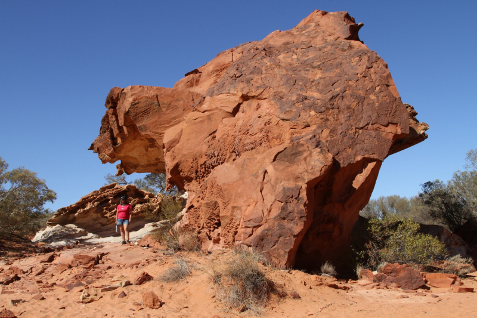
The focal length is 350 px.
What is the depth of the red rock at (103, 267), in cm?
659.2
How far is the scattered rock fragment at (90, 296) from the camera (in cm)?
519.5
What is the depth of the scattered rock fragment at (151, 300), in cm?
489.1
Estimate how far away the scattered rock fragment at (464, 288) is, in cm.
617.2
